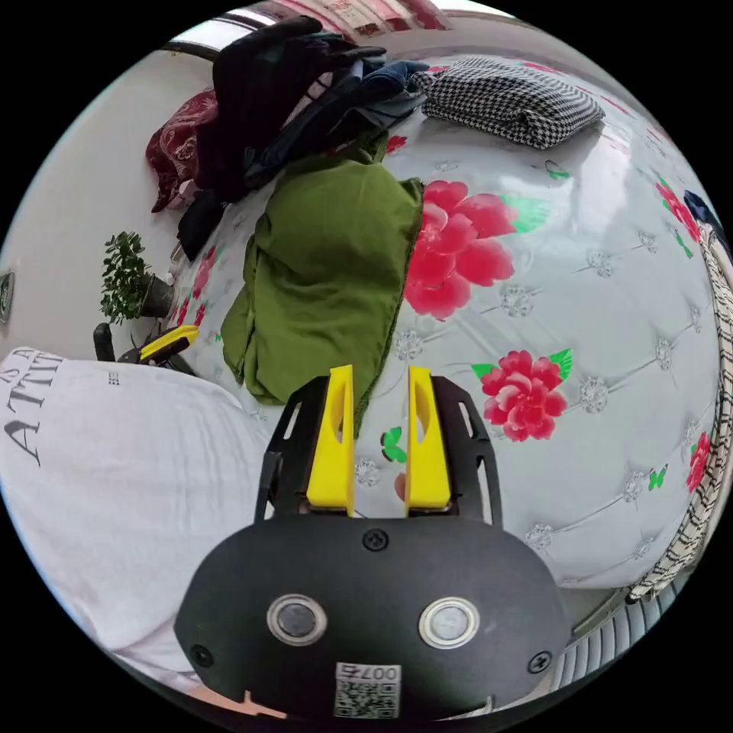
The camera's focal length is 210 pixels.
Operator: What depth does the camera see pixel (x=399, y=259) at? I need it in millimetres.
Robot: 281 mm.
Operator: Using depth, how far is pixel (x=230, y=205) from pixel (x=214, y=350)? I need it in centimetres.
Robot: 85.4 cm.
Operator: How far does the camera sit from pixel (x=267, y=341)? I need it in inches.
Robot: 15.2 in.
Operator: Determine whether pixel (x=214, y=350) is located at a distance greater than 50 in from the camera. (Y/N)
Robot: N.
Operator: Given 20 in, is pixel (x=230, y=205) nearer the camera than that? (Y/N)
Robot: N.
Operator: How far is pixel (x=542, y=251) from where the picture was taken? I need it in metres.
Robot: 0.199 m.
